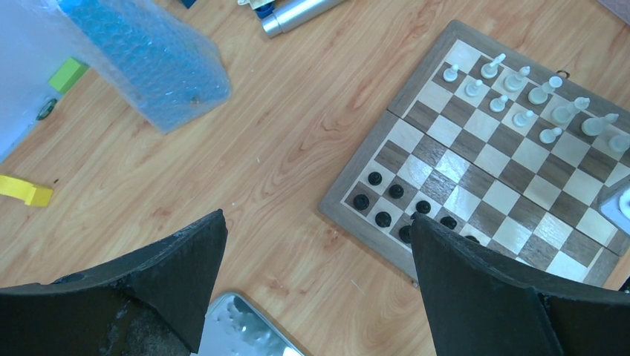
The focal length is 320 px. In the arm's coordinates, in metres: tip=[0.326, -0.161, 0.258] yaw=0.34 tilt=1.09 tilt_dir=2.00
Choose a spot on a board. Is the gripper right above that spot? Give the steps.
Board: pixel (517, 187)
Going straight down, the gripper lands at: (349, 234)
Offset right in the picture ≈ 0.184 m
Offset up in the picture ≈ 0.053 m
Picture right, in the arm's axes = (cos(yaw), sin(yaw)) = (cos(0.34), sin(0.34)) = (0.943, 0.333)
Picture up, in the arm's axes = (-sin(yaw), cos(yaw)) = (-0.333, 0.943)
Move = offset right × picture right + offset up × picture up = 0.184 × (0.943, 0.333) + 0.053 × (-0.333, 0.943) = (0.156, 0.111) m
Goal = tip + move = (0.326, -0.161) + (0.156, 0.111) = (0.482, -0.050) m
Length of the move = √(0.156² + 0.111²) = 0.191 m
Lined up (within 0.02 m)? 0.191 ≥ 0.02, so no
